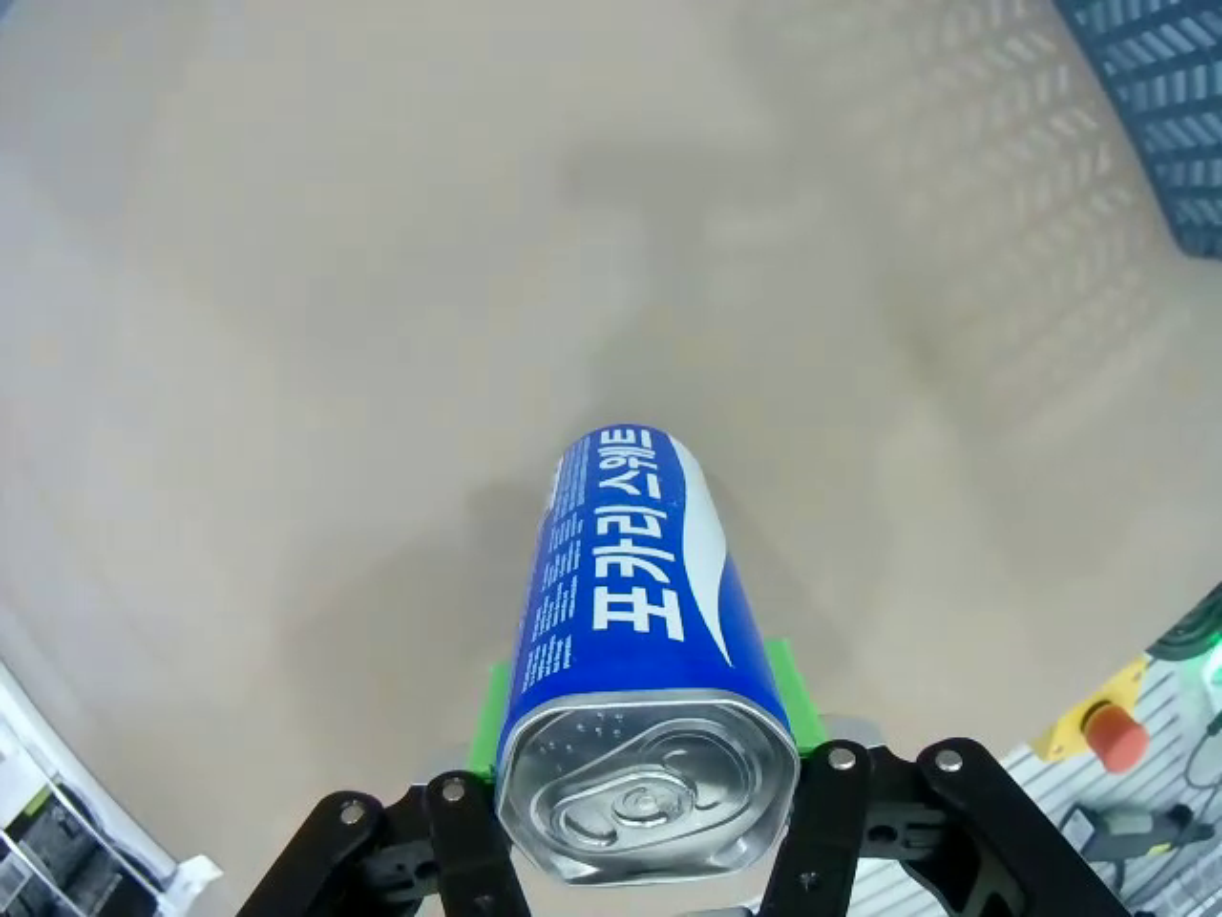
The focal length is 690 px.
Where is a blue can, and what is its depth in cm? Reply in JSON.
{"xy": [646, 759], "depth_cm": 10.7}
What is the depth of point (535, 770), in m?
0.11
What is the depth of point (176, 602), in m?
0.26
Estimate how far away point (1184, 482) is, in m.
0.25
